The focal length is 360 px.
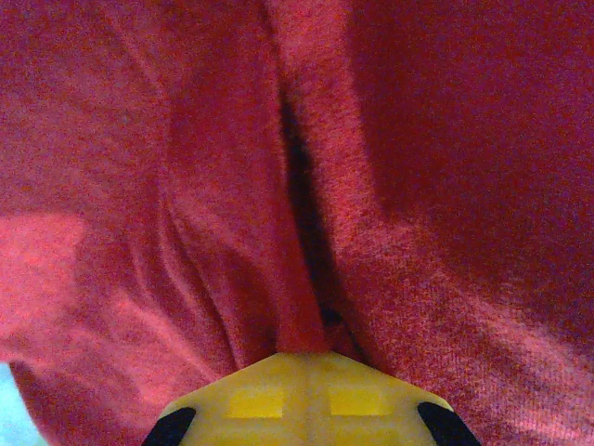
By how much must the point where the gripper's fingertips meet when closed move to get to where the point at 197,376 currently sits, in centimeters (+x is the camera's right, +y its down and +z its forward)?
(-3.4, 1.2, 2.0)

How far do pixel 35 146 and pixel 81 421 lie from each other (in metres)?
0.103

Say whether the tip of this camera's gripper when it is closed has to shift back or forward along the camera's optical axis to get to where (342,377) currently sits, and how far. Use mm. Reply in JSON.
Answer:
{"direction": "back", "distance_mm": 19}

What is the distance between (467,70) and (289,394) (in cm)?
7.3

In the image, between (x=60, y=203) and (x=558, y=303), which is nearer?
(x=558, y=303)

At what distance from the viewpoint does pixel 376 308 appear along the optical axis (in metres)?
0.086

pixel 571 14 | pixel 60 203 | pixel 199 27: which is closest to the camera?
pixel 571 14

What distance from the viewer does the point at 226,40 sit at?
0.275ft

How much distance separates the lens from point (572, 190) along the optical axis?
0.072 m

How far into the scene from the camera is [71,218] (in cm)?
10.8

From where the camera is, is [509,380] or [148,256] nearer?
[509,380]

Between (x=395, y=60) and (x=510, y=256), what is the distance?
0.160ft

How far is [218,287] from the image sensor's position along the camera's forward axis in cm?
9.7

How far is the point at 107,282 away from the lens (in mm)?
112

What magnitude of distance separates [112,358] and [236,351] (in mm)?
53

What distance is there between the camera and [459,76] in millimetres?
73

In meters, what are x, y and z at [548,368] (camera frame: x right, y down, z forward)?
(0.056, 0.032, 0.080)

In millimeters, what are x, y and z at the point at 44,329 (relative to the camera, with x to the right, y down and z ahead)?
(-89, 37, 124)

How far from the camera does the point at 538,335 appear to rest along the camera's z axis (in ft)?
0.260

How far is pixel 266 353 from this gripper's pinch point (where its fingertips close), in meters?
0.011

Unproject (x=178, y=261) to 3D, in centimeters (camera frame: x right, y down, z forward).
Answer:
(-3.4, 1.1, 10.1)

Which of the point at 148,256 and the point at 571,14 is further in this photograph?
the point at 148,256

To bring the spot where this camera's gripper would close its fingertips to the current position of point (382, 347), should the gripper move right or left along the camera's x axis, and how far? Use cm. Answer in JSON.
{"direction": "right", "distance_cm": 1.9}

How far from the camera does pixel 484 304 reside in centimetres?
8.1

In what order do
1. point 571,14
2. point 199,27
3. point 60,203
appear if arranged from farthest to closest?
1. point 60,203
2. point 199,27
3. point 571,14

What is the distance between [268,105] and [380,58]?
0.087 feet

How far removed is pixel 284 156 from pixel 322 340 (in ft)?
0.152
